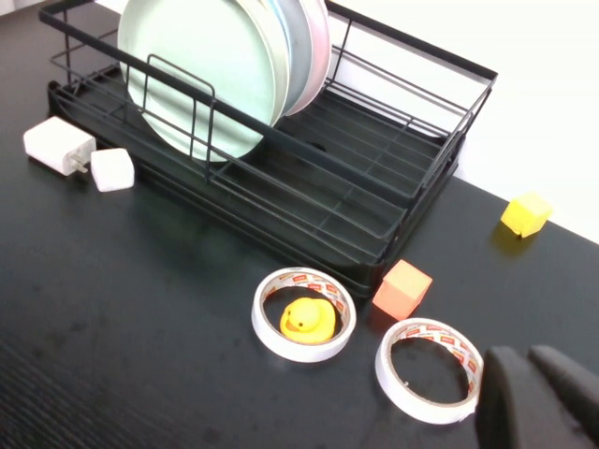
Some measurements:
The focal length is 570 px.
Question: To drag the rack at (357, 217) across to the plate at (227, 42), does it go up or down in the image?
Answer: Up

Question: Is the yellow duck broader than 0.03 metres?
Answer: Yes

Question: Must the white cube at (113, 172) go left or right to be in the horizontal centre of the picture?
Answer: Right

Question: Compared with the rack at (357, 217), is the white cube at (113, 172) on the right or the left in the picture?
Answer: Left

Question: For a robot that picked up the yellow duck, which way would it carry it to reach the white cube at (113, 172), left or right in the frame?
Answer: Left

